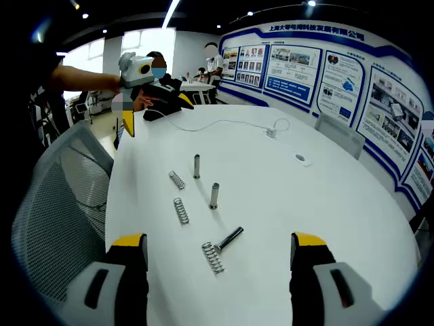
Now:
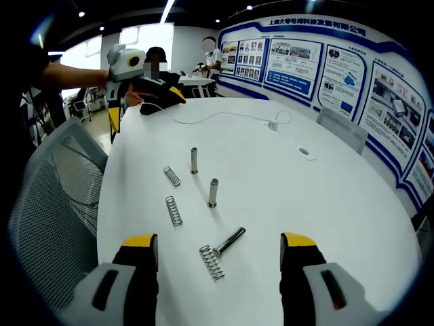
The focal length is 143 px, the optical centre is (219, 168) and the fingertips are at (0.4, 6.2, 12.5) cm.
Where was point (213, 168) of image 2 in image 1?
[215, 173]
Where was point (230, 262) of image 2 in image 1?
[229, 258]
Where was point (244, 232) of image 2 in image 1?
[242, 231]
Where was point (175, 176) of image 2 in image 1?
[180, 180]
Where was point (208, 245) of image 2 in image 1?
[210, 242]
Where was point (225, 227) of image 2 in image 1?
[225, 226]
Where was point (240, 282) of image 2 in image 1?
[239, 277]
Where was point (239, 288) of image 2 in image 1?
[238, 282]
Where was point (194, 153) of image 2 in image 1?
[197, 160]
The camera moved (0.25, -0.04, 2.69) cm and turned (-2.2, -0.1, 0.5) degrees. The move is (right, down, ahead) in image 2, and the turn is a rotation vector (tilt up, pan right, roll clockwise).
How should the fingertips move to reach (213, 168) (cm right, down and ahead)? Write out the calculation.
Same point in image 1: (215, 173)
Lens distortion: small
With the camera's turn undone = (215, 173) rotated by (2.2, 0.1, -0.5) degrees = (215, 168)
Disparity in x = 215 - 213 = 2 px, too small to triangulate
Depth ≈ 32.0 cm
Right of the camera = (x - centre x) * depth / focal length = (213 - 219) * 32.0 / 143 = -1.3 cm
Down from the camera = (y - centre y) * depth / focal length = (168 - 168) * 32.0 / 143 = 0.0 cm
Offset = (right, down, depth) - fingertips = (-1.3, 0.0, 32.0) - (0.4, 6.2, 12.5) = (-1.7, -6.2, 19.5) cm
Would the fingertips close on that exact spot? no
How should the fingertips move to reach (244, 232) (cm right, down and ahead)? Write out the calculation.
Same point in image 1: (242, 231)
Lens distortion: small
With the camera's turn undone = (242, 231) rotated by (2.2, 0.1, -0.5) degrees = (242, 224)
Disparity in y = 224 - 232 = -8 px, too small to triangulate
Depth ≈ 20.7 cm
Right of the camera ≈ 3.9 cm
Down from the camera ≈ 10.2 cm
Offset = (right, down, depth) - fingertips = (3.9, 10.2, 20.7) - (0.4, 6.2, 12.5) = (3.5, 4.0, 8.2) cm
Would the fingertips close on that exact spot? no
